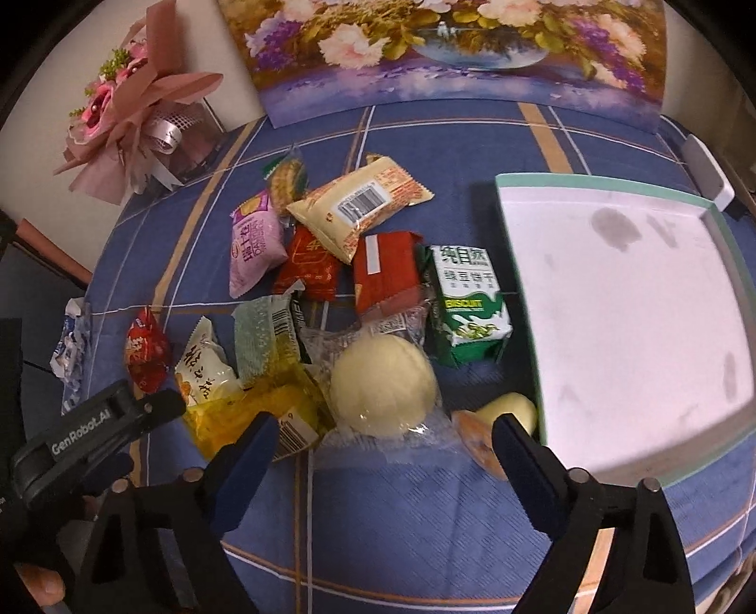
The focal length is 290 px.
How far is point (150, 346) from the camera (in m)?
0.204
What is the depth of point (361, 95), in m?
0.296
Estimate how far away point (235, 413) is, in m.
0.163
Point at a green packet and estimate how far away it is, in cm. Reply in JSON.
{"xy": [471, 322], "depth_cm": 15.0}
